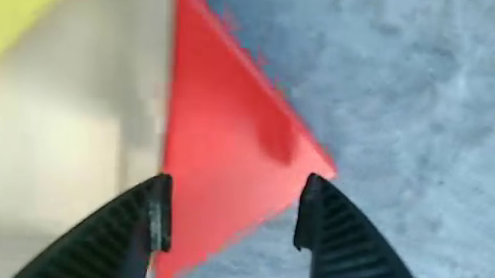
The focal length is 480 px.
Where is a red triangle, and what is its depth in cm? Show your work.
Position in the image: (243, 157)
Edge pixels: (168, 132), (318, 145)
Size in pixels = √((318 − 168)² + (145 − 132)²) = 151 px
Physical size ≈ 4.3 cm
Depth = focal length × physical size / size in pixels = 480 × 4.3 / 151 = 13.7 cm
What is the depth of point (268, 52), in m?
0.13
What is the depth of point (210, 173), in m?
0.14
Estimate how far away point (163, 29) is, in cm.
12.1
